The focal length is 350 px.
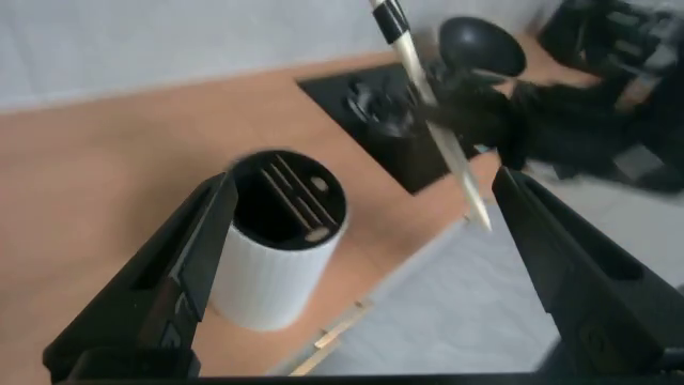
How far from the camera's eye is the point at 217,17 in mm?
684

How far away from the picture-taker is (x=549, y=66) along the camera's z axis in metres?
1.493

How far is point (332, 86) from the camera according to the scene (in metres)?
0.883

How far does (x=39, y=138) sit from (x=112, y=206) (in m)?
0.171

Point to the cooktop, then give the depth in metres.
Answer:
(401,155), 0.802 metres

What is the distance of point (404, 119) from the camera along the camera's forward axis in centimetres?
87.3

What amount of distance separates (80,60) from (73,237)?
1.078 feet

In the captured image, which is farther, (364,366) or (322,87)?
(364,366)

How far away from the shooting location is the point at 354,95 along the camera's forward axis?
876 mm

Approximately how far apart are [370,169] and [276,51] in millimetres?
388

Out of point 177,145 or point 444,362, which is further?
point 444,362

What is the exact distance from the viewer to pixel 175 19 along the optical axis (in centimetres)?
63.4

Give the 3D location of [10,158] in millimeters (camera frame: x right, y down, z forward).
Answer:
(-470, -52, 487)

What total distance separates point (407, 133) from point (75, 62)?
68.5 cm

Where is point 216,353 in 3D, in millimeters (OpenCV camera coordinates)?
(-151, 193, 420)

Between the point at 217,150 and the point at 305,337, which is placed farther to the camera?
the point at 217,150

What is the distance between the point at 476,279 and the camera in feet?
5.743

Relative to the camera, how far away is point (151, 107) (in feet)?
2.089
